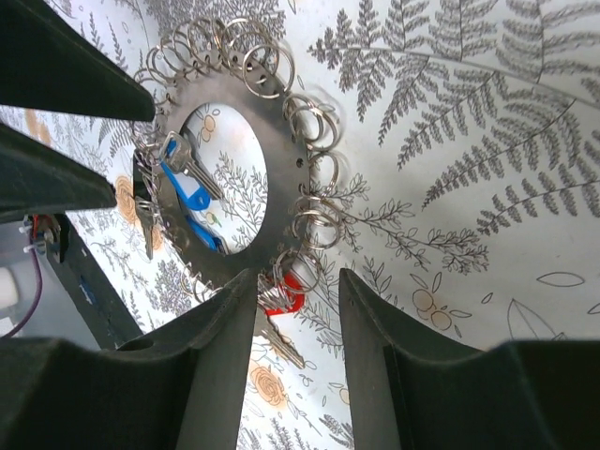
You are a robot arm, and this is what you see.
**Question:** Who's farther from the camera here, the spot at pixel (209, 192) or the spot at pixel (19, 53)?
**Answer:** Probably the spot at pixel (209, 192).

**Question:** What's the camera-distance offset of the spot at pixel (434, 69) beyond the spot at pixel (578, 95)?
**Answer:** 2.3 cm, approximately.

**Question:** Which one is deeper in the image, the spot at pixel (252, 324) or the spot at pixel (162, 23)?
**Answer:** The spot at pixel (162, 23), it's more distant.

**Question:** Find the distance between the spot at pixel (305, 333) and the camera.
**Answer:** Around 20.3 cm.

